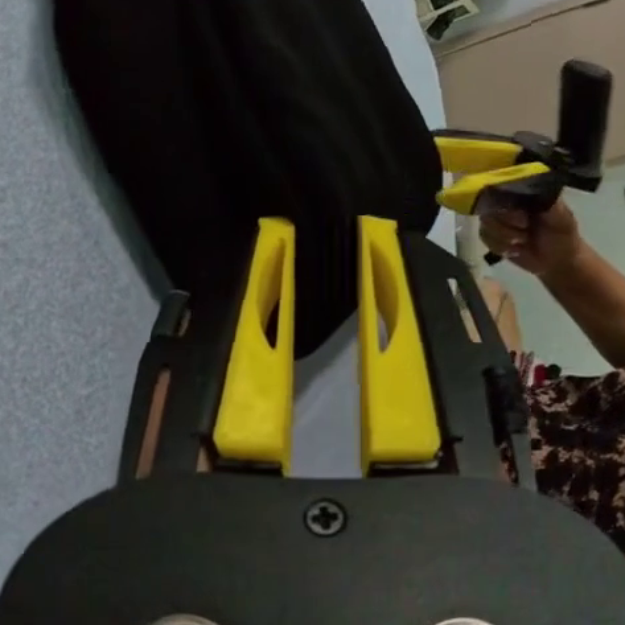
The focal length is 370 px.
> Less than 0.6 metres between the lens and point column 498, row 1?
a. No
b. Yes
a. No
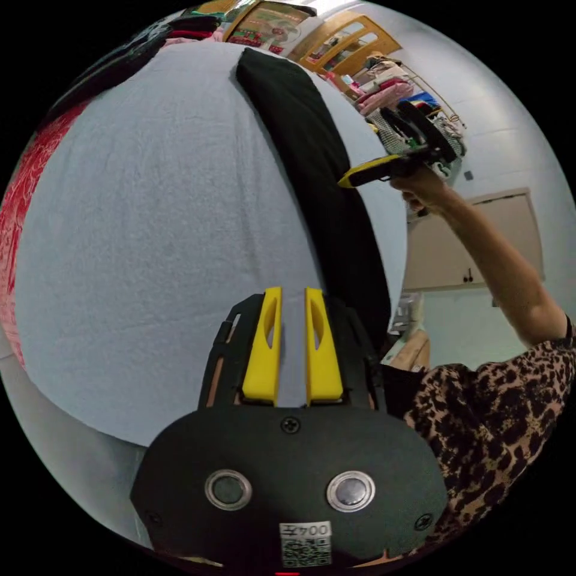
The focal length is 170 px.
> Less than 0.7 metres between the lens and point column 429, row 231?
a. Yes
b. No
b. No
